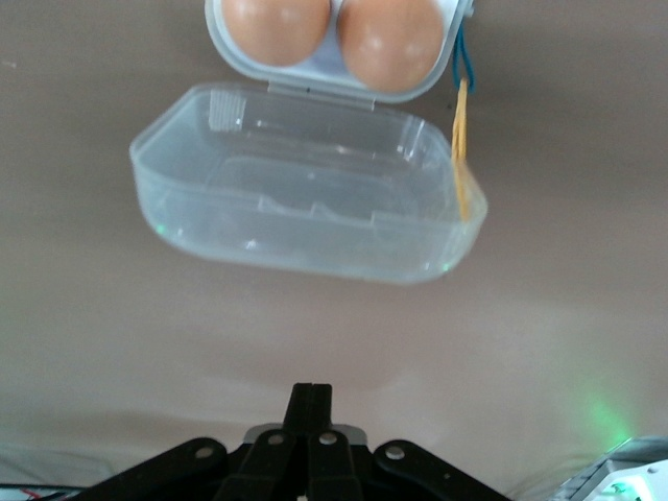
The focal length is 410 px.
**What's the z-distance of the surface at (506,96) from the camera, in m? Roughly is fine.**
0.21 m

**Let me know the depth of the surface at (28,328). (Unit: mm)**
337 mm

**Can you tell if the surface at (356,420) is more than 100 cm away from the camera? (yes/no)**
No

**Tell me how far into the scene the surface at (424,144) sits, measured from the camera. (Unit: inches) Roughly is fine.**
9 in

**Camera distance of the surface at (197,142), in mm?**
216 mm

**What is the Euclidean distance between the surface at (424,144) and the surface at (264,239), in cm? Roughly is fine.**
12 cm

